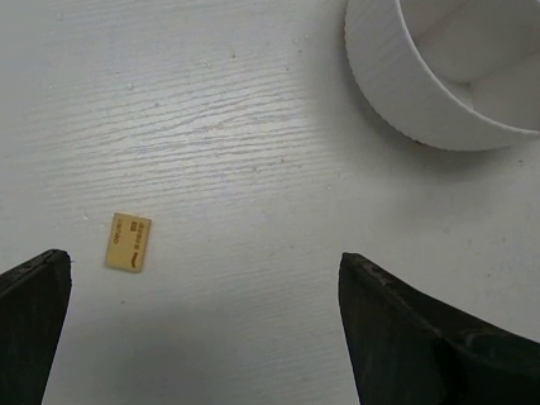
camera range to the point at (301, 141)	32.3 centimetres
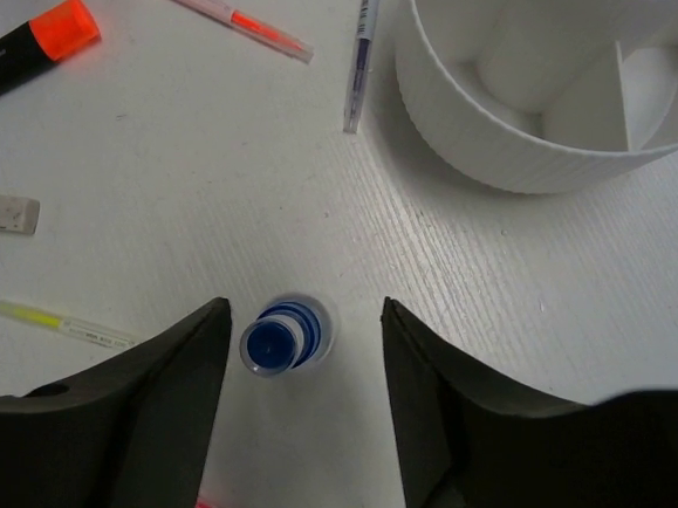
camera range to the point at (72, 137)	27.3 centimetres
